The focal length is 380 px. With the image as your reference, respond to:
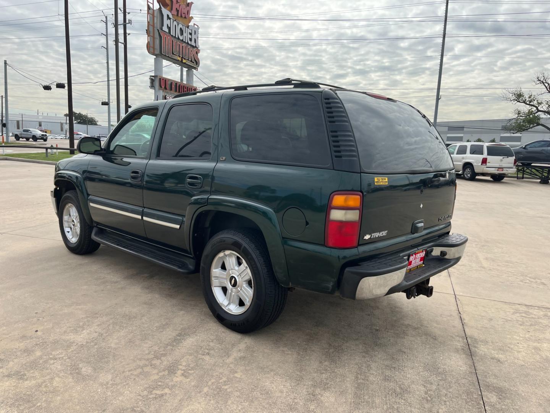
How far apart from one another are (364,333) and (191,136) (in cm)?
225

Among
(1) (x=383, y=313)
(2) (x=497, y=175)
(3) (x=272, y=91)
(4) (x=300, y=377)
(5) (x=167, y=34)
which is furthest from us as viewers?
(5) (x=167, y=34)

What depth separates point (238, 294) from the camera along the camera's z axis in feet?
9.88

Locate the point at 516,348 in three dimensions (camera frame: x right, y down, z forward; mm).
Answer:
(1851, 1083, 2932)

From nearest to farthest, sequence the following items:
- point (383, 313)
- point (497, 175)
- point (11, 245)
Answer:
point (383, 313) → point (11, 245) → point (497, 175)

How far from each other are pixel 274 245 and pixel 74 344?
1607mm

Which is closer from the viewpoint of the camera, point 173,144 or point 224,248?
point 224,248

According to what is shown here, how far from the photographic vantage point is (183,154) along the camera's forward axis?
3.43 meters

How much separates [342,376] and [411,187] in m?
1.40

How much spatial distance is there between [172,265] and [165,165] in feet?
2.96

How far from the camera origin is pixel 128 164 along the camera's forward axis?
390 cm

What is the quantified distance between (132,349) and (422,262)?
7.46 ft

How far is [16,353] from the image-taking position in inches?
103

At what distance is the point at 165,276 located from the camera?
13.8 feet

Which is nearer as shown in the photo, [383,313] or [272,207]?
[272,207]

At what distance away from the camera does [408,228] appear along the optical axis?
288 cm

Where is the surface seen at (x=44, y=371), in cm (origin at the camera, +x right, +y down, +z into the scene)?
(-147, 105, 244)

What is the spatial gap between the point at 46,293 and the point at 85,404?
1859 mm

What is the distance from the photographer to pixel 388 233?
2713mm

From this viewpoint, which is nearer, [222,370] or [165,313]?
[222,370]

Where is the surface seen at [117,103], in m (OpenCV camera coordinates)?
(-12.29, -7.98, 29.83)

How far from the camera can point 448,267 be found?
10.5 feet

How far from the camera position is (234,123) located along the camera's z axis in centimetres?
313
